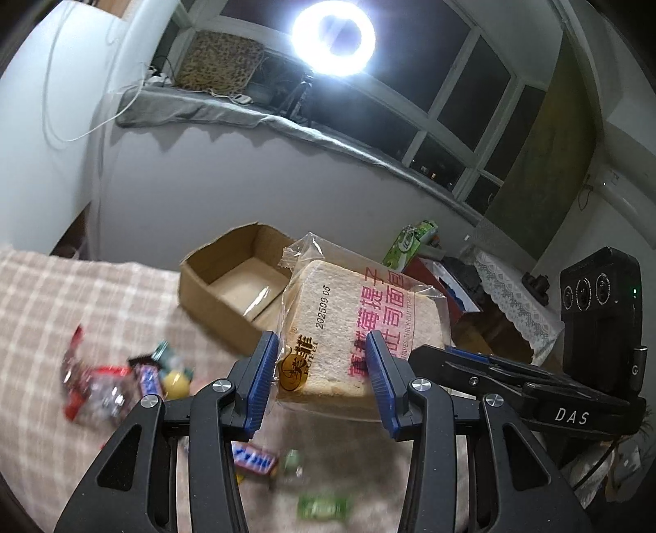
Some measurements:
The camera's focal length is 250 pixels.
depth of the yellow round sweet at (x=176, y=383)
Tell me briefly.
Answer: The yellow round sweet at (x=176, y=383) has a depth from the camera of 17.0 cm.
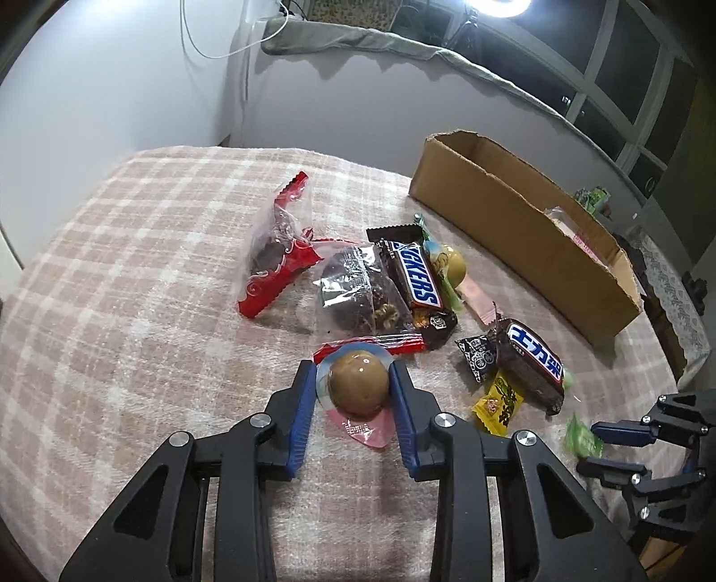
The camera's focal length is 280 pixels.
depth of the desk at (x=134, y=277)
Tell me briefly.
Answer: The desk at (x=134, y=277) has a depth from the camera of 13.1 cm.
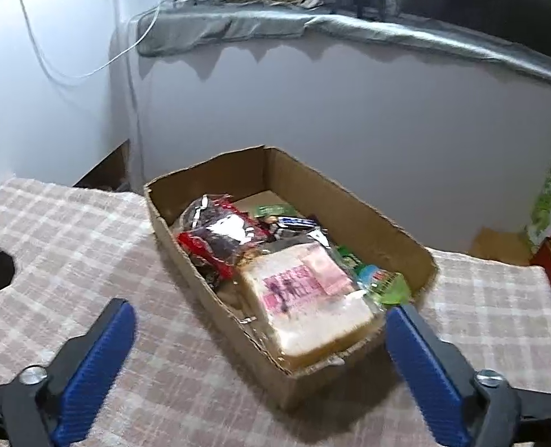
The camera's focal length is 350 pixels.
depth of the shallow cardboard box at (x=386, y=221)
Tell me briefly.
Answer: The shallow cardboard box at (x=386, y=221) has a depth from the camera of 31.3 cm.
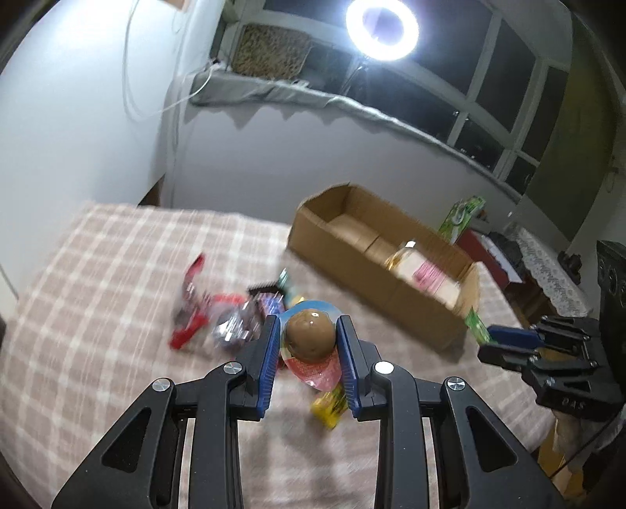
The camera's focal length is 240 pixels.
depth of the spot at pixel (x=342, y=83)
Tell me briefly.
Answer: The spot at pixel (x=342, y=83) has a depth from the camera of 103.3 cm.
